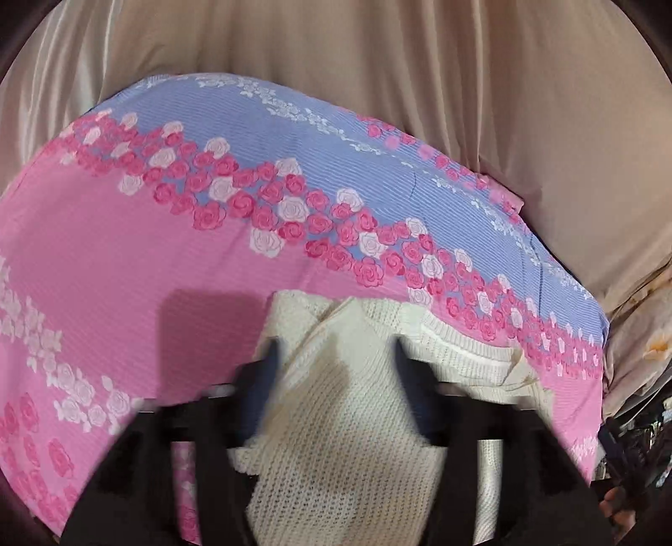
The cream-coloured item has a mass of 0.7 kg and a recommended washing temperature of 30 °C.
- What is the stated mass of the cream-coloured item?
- 0.7 kg
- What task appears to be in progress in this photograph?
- A knitted sweater appears to be being folded or arranged.
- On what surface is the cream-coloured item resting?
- Pink and blue fabric with a rose pattern
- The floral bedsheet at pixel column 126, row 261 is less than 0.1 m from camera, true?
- no
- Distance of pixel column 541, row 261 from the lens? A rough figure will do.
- 0.45 m
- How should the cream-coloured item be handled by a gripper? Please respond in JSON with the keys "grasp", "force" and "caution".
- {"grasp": "pinch a folded edge", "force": "gentle", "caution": "avoid snagging or stretching the knit"}
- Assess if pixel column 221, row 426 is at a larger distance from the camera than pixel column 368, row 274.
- no
